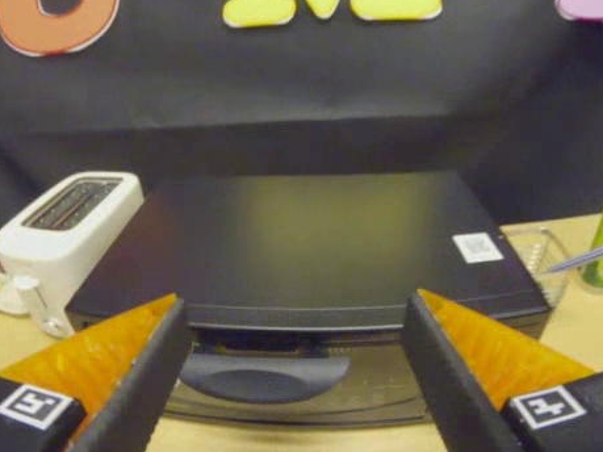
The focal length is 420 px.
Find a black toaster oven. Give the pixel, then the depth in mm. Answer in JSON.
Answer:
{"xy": [302, 245], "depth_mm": 316}

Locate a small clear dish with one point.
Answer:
(537, 255)

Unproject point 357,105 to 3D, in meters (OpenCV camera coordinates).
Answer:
(0.086, -0.206, 0.612)

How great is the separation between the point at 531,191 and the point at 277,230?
0.57 meters

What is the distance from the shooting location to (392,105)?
2.006 ft

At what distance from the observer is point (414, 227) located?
12.83 inches

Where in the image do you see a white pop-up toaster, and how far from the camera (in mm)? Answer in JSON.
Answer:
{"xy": [66, 230], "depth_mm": 384}

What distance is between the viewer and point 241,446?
344mm

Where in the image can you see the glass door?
[302, 411]

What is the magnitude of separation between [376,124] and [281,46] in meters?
0.20

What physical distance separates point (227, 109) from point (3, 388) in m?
0.59

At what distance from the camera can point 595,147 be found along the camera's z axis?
25.82 inches

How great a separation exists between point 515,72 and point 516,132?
11.7cm

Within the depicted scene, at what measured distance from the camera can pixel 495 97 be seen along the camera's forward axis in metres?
0.60

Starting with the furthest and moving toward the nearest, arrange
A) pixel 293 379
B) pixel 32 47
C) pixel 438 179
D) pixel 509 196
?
pixel 509 196, pixel 32 47, pixel 438 179, pixel 293 379

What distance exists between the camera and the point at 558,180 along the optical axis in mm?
688

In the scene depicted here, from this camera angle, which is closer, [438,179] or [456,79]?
[438,179]

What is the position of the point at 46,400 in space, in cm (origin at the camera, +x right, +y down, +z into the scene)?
(-5.6, 5.0, 7.5)

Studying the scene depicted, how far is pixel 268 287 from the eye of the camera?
277mm

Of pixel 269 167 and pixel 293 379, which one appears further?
pixel 269 167

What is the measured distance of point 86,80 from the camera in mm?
583
